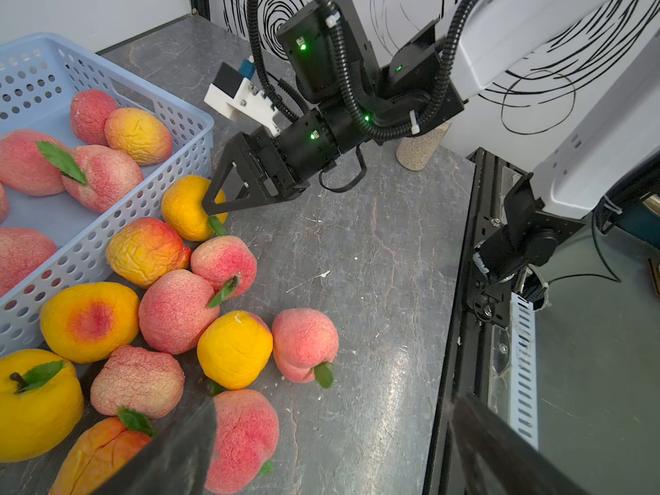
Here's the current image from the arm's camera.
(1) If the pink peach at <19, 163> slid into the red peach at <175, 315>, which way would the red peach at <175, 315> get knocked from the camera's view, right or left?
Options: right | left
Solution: right
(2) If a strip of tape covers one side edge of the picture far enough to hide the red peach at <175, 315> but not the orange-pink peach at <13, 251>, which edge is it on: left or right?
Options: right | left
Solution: right
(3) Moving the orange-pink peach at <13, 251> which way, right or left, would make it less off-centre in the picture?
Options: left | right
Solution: right
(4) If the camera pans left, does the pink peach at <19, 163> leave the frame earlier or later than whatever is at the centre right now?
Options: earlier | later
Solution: later
